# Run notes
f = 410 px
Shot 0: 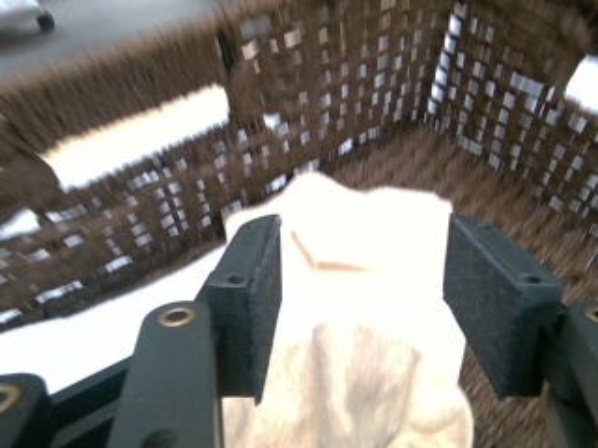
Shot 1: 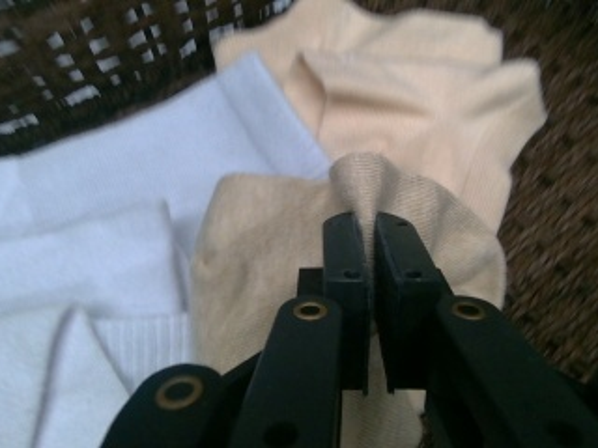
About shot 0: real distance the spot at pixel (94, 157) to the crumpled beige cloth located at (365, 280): 12.6 cm
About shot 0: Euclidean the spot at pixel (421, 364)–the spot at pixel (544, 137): 14.9 cm
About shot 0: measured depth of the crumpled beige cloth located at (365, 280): 18.8 cm
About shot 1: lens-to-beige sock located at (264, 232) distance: 10.8 cm
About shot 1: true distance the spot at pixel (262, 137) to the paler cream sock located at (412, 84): 6.0 cm
